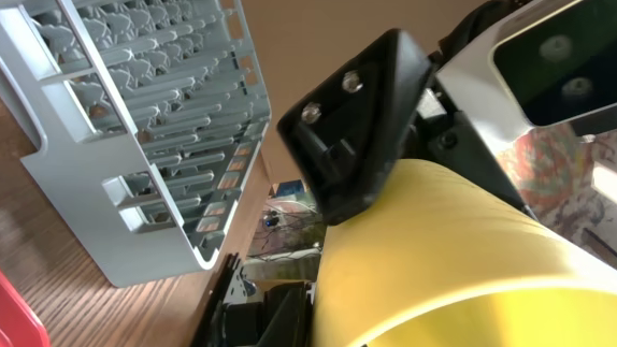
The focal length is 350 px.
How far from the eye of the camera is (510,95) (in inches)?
5.71

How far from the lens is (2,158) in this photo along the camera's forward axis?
276 mm

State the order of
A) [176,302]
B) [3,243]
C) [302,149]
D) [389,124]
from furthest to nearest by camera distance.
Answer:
[176,302], [3,243], [302,149], [389,124]

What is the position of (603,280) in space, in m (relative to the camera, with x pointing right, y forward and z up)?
(0.042, 0.048, -0.015)

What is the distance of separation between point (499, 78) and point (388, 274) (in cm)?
12.0

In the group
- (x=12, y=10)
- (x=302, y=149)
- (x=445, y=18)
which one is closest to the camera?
(x=302, y=149)

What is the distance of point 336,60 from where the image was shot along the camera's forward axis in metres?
0.81

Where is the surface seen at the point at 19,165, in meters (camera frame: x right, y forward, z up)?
(-0.237, 0.289, 0.006)

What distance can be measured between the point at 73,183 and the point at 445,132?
301 mm

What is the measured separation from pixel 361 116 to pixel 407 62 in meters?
0.03

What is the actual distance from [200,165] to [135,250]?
0.22 meters

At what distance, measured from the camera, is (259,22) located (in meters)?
0.79

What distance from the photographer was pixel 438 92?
15.8cm

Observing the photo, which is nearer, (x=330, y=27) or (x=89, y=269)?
(x=89, y=269)

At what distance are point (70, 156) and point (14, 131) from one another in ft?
0.16

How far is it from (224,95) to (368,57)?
453mm

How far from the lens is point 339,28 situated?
0.78 m

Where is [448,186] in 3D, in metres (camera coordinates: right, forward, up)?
(0.037, 0.092, -0.003)

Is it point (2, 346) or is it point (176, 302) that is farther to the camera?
point (176, 302)

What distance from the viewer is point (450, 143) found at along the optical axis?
155 millimetres

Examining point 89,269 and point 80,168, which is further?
point 89,269

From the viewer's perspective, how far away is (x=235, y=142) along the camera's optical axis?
2.025 ft

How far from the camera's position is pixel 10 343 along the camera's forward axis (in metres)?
0.25
